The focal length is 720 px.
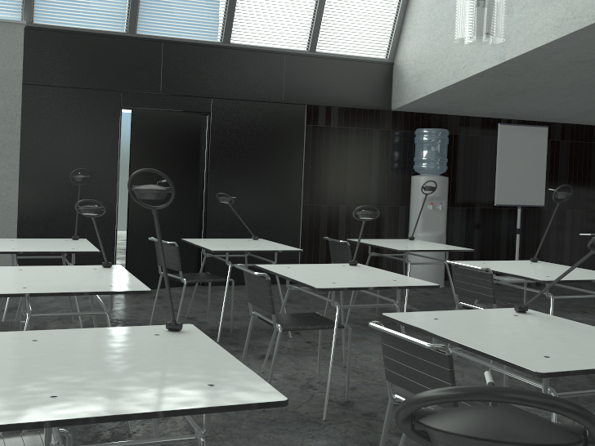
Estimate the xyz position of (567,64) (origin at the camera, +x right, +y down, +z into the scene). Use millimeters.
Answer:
(2472, -1458, 6687)

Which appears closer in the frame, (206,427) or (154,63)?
(206,427)

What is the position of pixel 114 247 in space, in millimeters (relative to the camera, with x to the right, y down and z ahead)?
(-1838, 242, 7206)

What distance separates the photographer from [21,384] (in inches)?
70.2

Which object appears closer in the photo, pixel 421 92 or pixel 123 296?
pixel 123 296

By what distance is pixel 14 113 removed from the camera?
6.53 metres

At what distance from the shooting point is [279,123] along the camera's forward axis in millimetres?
7807

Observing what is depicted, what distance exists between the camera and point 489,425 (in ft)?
1.76

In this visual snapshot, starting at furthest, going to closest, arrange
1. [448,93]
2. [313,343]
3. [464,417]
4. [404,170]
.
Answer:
[404,170] > [448,93] > [313,343] > [464,417]

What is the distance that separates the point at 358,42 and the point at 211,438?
5747 mm

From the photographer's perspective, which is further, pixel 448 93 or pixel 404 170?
pixel 404 170

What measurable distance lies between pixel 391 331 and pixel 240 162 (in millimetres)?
5431

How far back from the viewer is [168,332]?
2.43 meters

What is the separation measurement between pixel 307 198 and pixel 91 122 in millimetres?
2454

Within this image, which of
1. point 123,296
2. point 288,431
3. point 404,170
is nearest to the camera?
point 288,431

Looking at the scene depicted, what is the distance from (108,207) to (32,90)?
4.42 ft

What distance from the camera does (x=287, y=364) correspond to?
15.2ft

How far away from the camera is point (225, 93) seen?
753 centimetres

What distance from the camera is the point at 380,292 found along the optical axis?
768cm

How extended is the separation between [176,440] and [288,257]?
617cm

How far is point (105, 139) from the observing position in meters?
7.08

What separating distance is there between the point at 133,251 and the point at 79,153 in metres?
1.10

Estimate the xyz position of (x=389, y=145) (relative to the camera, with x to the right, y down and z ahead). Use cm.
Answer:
(105, -89, 834)
